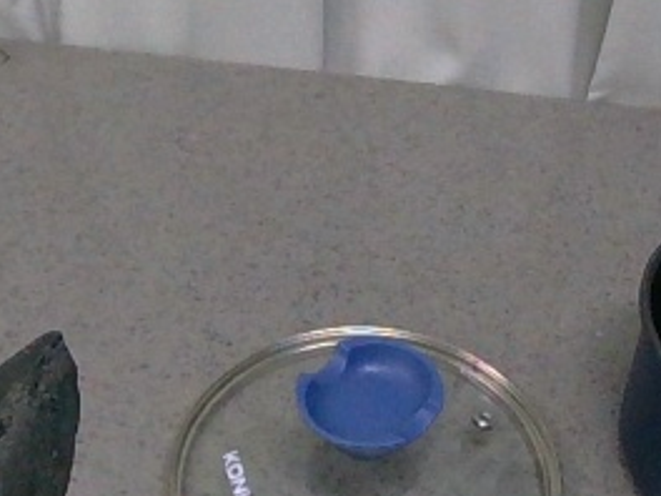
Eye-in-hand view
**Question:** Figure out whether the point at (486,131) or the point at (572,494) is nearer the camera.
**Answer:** The point at (572,494)

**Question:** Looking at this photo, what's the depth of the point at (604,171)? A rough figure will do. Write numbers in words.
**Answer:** Sixty-five centimetres

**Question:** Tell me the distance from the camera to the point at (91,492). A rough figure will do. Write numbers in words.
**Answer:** Forty-four centimetres

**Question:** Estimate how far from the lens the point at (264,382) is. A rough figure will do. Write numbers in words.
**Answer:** Forty-nine centimetres

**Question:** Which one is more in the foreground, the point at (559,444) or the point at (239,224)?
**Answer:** The point at (559,444)

